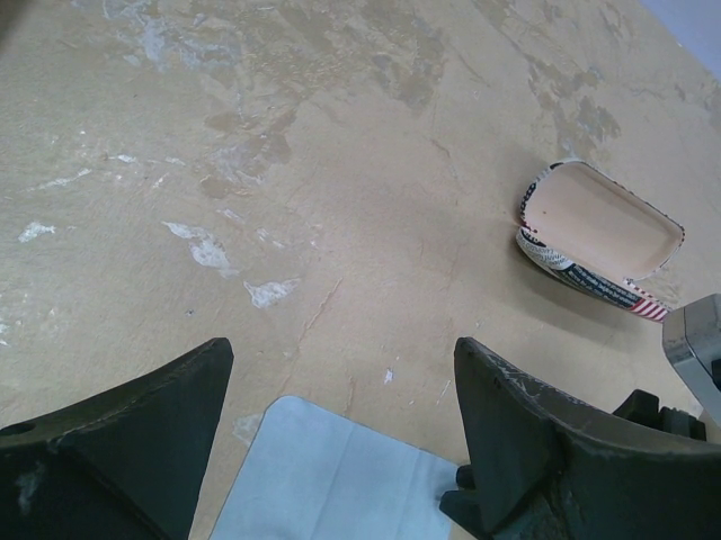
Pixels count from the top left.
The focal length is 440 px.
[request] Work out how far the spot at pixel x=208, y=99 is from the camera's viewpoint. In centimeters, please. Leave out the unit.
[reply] 23.7
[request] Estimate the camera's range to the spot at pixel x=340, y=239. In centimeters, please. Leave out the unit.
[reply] 26.2
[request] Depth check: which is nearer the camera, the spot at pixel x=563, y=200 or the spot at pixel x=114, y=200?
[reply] spot at pixel x=114, y=200
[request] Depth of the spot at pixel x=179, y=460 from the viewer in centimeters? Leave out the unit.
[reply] 10.4
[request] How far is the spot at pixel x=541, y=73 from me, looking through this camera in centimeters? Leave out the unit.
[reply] 37.9
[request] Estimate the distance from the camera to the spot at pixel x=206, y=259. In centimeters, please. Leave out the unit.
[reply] 22.4
